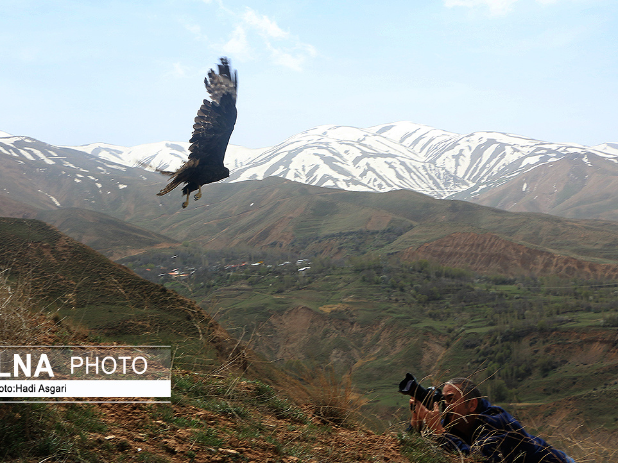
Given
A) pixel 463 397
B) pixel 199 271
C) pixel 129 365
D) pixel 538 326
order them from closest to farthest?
pixel 463 397
pixel 129 365
pixel 538 326
pixel 199 271

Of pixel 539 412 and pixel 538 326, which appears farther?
pixel 538 326

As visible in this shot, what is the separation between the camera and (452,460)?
147 inches

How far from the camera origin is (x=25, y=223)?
17789 millimetres

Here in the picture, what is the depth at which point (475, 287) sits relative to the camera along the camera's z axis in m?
51.4

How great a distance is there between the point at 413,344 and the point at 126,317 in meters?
30.1

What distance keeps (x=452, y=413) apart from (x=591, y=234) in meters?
77.4

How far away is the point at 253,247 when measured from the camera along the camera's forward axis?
77.7 m

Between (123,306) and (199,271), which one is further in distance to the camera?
(199,271)

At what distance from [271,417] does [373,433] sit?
96 cm

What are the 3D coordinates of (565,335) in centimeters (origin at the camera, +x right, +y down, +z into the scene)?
(1972, 799, 3654)

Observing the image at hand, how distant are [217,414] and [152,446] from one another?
32.8 inches

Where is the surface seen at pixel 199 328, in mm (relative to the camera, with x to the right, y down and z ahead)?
(-1008, 900, 4447)

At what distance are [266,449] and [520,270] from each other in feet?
201

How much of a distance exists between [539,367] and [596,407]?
665 cm

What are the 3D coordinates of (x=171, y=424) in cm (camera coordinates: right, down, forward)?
(-98, 138, 343)

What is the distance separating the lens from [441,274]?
181 feet

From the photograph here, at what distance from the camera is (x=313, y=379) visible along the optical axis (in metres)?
5.18

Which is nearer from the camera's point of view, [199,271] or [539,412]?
[539,412]

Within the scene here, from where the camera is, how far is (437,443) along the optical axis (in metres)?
3.88

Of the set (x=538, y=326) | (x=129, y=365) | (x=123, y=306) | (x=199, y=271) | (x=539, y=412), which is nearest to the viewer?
(x=129, y=365)

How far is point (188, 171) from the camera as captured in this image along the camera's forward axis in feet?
16.3

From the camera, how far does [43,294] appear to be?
1004 cm
